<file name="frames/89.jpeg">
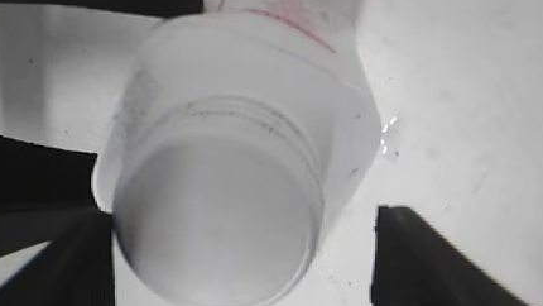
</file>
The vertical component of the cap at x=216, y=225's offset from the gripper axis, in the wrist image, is 13 millimetres up.
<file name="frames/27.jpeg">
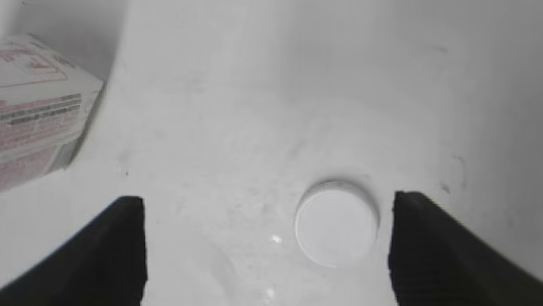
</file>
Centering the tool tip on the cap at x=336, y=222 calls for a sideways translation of 34 millimetres right.
